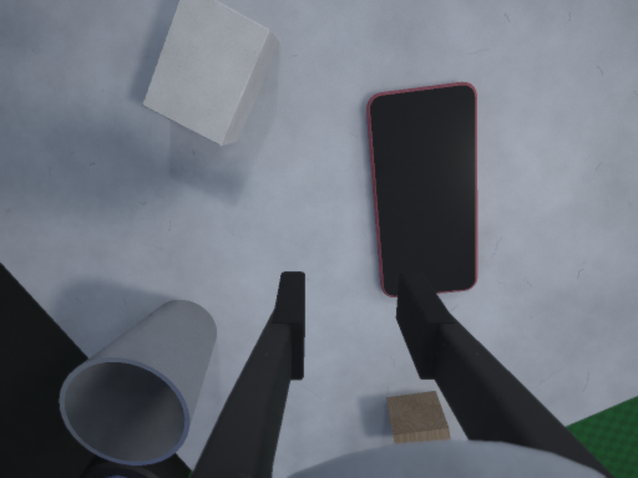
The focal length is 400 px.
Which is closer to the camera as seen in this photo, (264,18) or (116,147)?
(264,18)

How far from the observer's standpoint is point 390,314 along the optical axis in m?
0.306

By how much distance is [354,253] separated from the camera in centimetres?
29.2

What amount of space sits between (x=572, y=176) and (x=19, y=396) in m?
0.612

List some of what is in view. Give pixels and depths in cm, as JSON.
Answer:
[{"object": "box", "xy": [211, 70], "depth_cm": 21.9}, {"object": "phone", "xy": [425, 184], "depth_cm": 26.6}, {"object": "cup", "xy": [135, 397], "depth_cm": 27.7}, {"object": "cube", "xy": [418, 417], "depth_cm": 30.1}]

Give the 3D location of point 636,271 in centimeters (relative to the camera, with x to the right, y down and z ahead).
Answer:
(22.9, 2.4, 28.7)

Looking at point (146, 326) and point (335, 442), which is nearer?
point (146, 326)

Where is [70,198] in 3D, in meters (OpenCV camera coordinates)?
(-0.181, -0.029, 0.289)

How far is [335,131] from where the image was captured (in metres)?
0.266

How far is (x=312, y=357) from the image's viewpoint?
32.1 centimetres

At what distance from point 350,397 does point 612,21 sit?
1.041 ft

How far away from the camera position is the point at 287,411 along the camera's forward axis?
0.338 meters

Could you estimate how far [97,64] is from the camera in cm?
26.0

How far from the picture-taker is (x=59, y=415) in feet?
1.647

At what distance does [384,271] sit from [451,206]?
0.065 meters

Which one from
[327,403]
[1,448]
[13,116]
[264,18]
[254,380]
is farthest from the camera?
[1,448]

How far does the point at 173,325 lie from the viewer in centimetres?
26.7

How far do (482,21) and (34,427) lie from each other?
0.608 metres
